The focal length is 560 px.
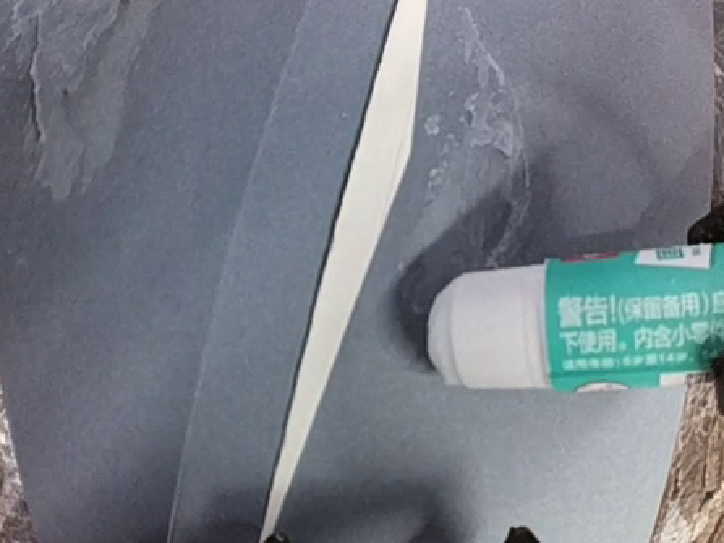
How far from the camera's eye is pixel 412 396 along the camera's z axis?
105 mm

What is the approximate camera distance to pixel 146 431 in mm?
94

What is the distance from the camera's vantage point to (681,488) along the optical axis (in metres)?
0.120

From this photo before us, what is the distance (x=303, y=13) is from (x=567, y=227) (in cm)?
7.3

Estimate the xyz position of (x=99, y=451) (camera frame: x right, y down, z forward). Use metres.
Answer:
(-0.049, 0.033, 0.091)

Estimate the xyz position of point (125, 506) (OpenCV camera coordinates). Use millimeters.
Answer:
(-44, 44, 92)

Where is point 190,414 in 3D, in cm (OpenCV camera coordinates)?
(-3.1, 2.6, 9.6)

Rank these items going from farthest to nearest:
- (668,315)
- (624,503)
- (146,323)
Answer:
(624,503)
(146,323)
(668,315)

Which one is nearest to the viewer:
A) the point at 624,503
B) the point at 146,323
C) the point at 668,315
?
the point at 668,315

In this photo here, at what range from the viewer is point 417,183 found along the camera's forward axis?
0.109 m

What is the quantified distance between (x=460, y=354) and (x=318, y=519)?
1.67 inches

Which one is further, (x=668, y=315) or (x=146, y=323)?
(x=146, y=323)

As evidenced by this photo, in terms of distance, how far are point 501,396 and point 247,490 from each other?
54mm

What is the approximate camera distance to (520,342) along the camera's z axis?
87 millimetres

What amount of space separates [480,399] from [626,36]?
10.0cm

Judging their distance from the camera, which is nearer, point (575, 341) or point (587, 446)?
point (575, 341)

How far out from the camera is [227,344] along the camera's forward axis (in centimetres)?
9.8

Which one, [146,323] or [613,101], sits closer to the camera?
[146,323]

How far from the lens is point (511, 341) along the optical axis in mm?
88

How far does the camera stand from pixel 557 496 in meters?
0.111

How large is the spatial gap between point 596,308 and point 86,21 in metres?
0.109

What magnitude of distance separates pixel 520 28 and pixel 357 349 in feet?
0.268

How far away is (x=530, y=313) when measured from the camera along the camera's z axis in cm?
8.6
